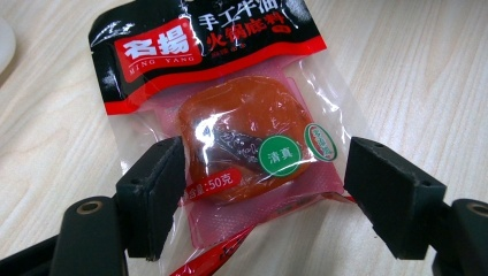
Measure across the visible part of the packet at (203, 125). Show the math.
True size ≈ 12.4 cm
Edges: (121, 156), (339, 75)
Apparent size = √((339 − 121)² + (156 − 75)²) = 233 px
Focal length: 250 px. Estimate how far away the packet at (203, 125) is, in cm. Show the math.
Depth = focal length × true size ÷ apparent size = 250 × 12.4 ÷ 233 = 13.3 cm
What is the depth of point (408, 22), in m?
0.149
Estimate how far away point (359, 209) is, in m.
0.117
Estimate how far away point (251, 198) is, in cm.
10.0
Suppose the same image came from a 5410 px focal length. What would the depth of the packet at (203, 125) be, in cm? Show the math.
Depth = focal length × true size ÷ apparent size = 5410 × 12.4 ÷ 233 = 287.9 cm
